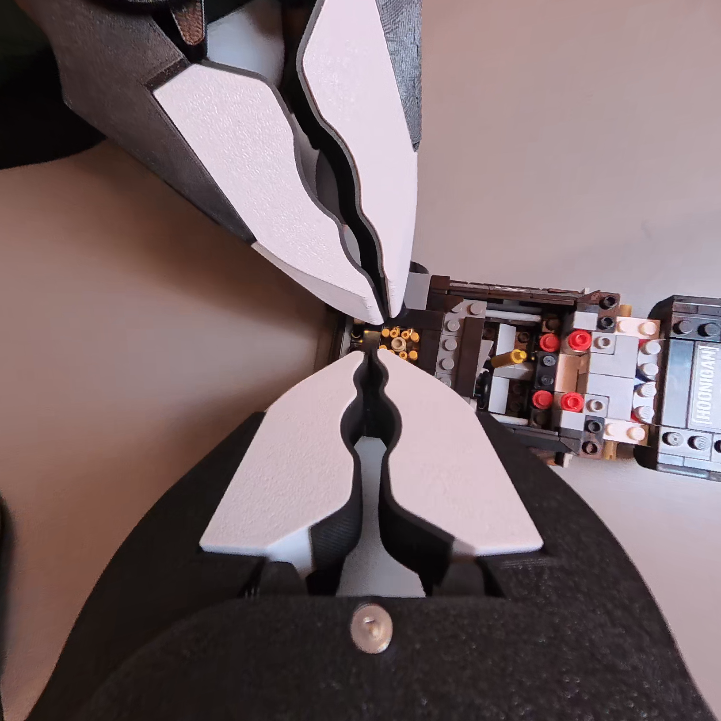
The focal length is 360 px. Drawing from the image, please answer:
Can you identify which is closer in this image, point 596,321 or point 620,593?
point 620,593

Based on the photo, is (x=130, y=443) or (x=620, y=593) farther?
(x=130, y=443)

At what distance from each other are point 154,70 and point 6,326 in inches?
8.37

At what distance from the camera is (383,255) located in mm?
126

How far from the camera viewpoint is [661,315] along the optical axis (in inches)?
5.24

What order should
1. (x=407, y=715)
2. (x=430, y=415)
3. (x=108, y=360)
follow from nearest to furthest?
1. (x=407, y=715)
2. (x=430, y=415)
3. (x=108, y=360)

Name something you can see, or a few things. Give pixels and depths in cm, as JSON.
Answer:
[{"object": "lego car", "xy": [590, 368], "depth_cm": 13.4}]

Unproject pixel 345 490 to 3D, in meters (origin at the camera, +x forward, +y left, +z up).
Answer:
(0.073, 0.003, -0.027)

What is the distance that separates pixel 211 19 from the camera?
4.02 inches

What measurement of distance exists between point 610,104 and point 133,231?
25.6 centimetres

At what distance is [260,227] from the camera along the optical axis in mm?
111

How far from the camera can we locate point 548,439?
0.13 m

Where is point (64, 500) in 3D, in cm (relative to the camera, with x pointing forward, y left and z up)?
(19.8, 16.2, -7.8)

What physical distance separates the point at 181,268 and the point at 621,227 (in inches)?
8.79

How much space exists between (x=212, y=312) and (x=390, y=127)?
0.13 meters

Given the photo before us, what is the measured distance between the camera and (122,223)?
0.707 feet

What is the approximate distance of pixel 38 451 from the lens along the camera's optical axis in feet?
0.67

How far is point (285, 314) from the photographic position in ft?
0.62
